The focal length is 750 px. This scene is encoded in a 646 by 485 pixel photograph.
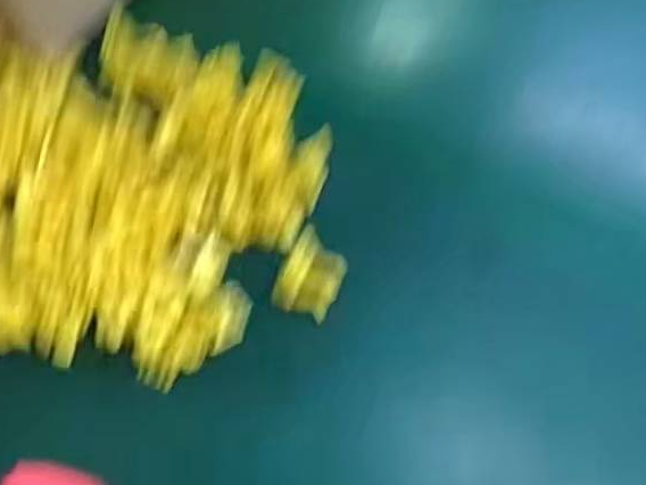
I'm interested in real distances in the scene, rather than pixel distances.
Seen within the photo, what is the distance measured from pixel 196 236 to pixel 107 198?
55mm

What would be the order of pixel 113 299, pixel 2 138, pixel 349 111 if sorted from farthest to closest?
pixel 349 111
pixel 2 138
pixel 113 299

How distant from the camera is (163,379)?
0.378 meters

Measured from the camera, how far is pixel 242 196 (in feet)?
1.370

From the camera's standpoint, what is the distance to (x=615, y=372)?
0.831 metres

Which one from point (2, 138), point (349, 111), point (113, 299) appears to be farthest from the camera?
point (349, 111)

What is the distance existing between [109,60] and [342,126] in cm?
64.0

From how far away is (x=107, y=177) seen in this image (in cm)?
41.5

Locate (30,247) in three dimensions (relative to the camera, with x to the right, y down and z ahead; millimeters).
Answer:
(-156, 3, 395)

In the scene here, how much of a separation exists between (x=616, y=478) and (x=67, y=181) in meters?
0.639

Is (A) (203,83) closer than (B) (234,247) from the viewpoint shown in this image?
No

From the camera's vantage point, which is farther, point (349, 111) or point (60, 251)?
point (349, 111)

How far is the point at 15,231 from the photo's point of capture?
397 mm

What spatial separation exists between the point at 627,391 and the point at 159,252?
2.061ft

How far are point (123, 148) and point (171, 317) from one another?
10.5 centimetres

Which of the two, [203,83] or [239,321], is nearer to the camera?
[239,321]

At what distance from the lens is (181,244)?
1.316ft

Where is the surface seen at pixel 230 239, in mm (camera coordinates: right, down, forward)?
(-51, -1, 407)

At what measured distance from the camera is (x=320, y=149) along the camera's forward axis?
0.430 meters

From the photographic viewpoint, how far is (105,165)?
41.7cm

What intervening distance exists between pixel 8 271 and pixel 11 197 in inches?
1.73

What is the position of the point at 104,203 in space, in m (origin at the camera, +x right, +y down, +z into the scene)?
(-0.121, -0.022, 0.410)

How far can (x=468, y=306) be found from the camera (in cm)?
101.5
